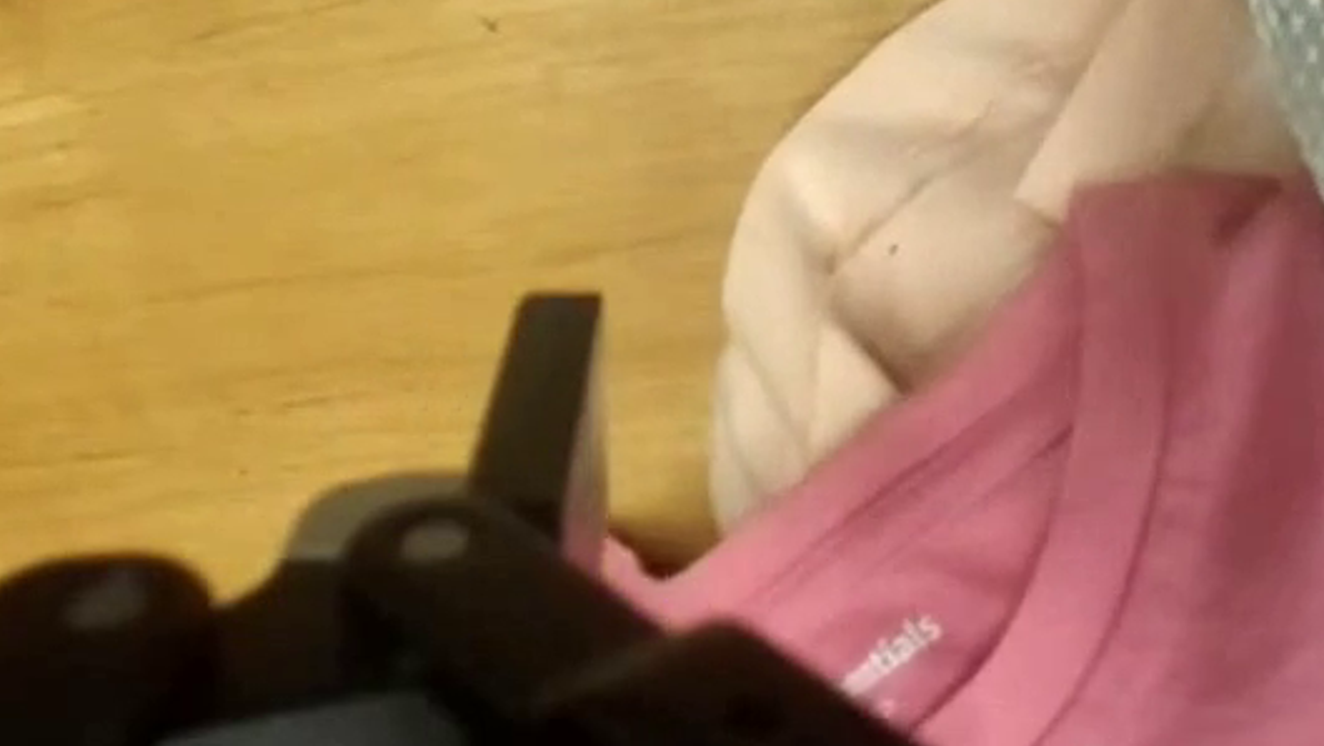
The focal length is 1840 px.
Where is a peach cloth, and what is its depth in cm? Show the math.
Location: (1077, 76)
Edge pixels: (729, 332), (1241, 5)
Apparent span = √((1241 - 729)² + (332 - 5)²) = 608 px
Physical span ≈ 9.6 cm
Depth = focal length · physical span / apparent span = 1840 · 9.6 / 608 = 29.1 cm
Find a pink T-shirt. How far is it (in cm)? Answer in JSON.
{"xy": [1110, 564], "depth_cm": 24.8}
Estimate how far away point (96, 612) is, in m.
0.105
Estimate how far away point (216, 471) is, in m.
0.354
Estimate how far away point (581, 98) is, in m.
0.324
